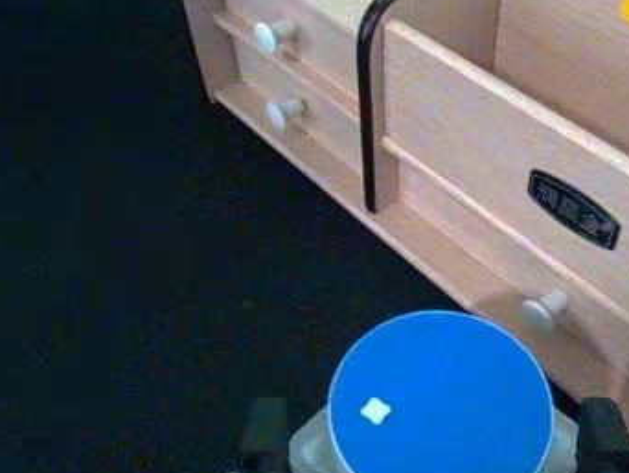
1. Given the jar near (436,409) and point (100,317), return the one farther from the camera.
Point (100,317), by depth.
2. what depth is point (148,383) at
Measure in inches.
9.9 in from the camera.
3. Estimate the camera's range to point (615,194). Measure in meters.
I'd estimate 0.176 m.
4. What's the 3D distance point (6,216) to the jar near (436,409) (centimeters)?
21.0 cm or so.
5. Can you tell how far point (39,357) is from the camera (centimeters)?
Roughly 26.2 cm.
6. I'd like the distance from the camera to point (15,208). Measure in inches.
Approximately 12.2 in.
